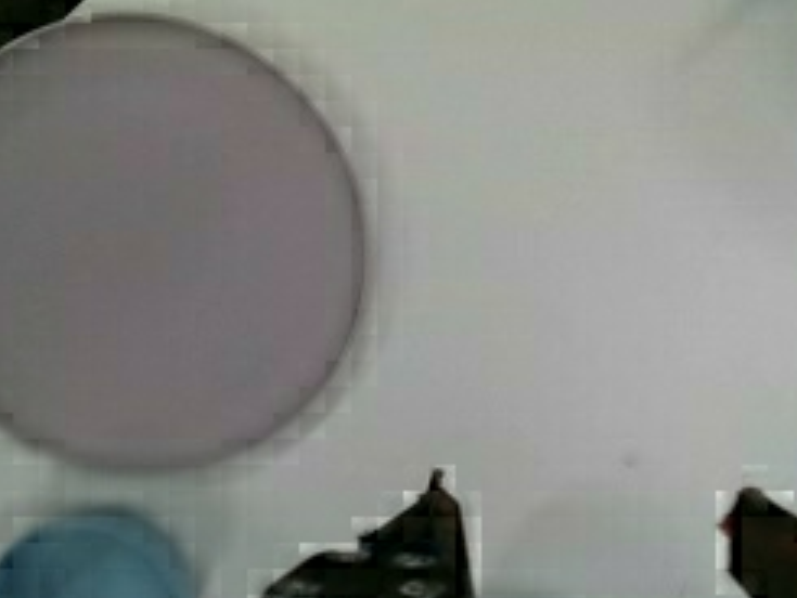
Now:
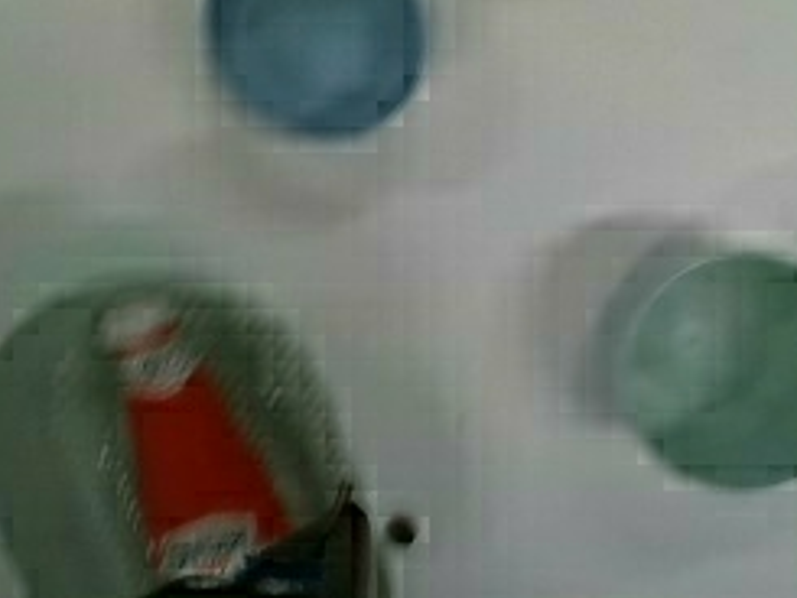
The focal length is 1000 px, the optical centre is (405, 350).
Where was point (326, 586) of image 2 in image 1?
on the gripper
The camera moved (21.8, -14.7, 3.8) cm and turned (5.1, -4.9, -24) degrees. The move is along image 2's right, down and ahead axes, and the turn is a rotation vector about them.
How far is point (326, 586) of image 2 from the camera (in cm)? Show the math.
In image 1: it moves with the camera, so can't triangulate
Depth by eye ~ 12.3 cm
